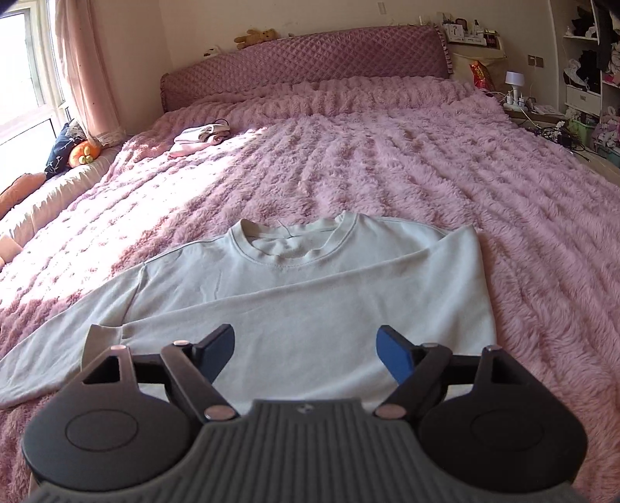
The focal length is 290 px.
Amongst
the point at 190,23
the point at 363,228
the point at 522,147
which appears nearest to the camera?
the point at 363,228

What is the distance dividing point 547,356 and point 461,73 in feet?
6.307

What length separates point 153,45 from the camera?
1544 mm

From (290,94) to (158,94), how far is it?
3.556 feet

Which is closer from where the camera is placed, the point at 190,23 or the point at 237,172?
the point at 237,172

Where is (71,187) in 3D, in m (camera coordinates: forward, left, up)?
(1.031, 1.143, 0.354)

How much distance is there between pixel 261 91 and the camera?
1634mm

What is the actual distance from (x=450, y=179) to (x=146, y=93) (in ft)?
6.794

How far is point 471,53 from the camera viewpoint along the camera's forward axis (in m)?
1.311

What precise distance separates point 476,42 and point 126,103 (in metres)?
2.332

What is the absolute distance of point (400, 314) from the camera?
27.4cm

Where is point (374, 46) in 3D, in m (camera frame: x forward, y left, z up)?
(1.438, -0.426, 1.352)

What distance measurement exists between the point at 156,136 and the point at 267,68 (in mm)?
859

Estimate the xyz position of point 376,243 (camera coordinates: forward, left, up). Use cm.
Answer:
(36.8, -9.0, 2.1)

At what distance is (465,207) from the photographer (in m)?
0.392

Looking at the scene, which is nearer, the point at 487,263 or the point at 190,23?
the point at 487,263

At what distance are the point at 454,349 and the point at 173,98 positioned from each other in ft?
7.596

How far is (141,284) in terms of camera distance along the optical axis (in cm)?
38.7

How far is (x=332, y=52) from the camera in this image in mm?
1506

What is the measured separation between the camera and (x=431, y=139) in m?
0.758

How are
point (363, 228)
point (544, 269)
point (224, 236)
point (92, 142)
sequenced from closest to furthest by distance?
1. point (544, 269)
2. point (363, 228)
3. point (224, 236)
4. point (92, 142)

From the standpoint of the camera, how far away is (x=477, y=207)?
15.22 inches

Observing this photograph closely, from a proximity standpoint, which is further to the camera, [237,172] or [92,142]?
[92,142]
